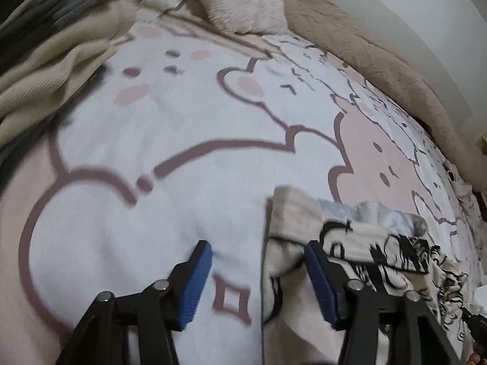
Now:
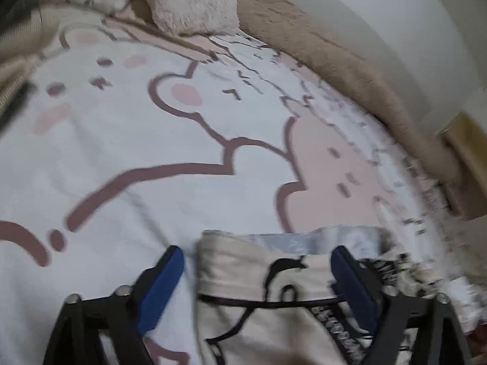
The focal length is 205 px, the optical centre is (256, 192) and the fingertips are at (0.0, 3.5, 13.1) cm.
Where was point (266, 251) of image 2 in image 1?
[321, 211]
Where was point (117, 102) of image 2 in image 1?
[192, 87]
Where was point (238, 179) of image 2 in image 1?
[298, 157]
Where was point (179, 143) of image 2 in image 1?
[249, 124]
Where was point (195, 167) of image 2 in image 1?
[263, 144]
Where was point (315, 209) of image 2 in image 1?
[360, 189]
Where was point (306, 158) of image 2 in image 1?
[352, 148]
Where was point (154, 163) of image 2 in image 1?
[231, 137]
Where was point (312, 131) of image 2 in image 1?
[358, 126]
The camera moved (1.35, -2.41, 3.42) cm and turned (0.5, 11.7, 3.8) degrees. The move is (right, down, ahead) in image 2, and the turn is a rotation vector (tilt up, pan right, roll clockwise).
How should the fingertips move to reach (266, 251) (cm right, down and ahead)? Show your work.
Same point in image 1: (321, 211)
Lens distortion: small
Without the rotation = (321, 211) rotated by (-0.5, -11.7, -3.8) degrees = (278, 209)
Disparity in y = 209 - 251 = -42 px
Pixels from centre = 209 - 192 = 17 px
Depth = (focal length * move down - pixels from centre * move ahead) / disparity = (205 * (-2.41) - 17 * 3.42) / (-42) = (-494.05 - 58.14) / (-42) = -552.19 / (-42) = 13.1 cm
Right of the camera = (x - centre x) * depth / focal length = (266 - 256) * 13.1 / 205 = 0.6 cm
Down from the camera = (y - centre y) * depth / focal length = (251 - 192) * 13.1 / 205 = 3.8 cm
Offset = (right, down, depth) - fingertips = (0.6, 3.8, 13.1) - (0.0, 3.5, 13.1) = (0.6, 0.3, 0.0) cm
Between the fingers? yes
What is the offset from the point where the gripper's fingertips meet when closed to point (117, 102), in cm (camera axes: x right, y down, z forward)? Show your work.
Same point in image 1: (192, 87)
Lens distortion: too large to triangulate
Estimated depth: about 14.7 cm
Right of the camera: about -13.1 cm
Down from the camera: about -8.4 cm
Offset = (right, down, depth) - fingertips = (-13.1, -8.4, 14.7) - (0.0, 3.5, 13.1) = (-13.1, -11.9, 1.6) cm
Between the fingers? no
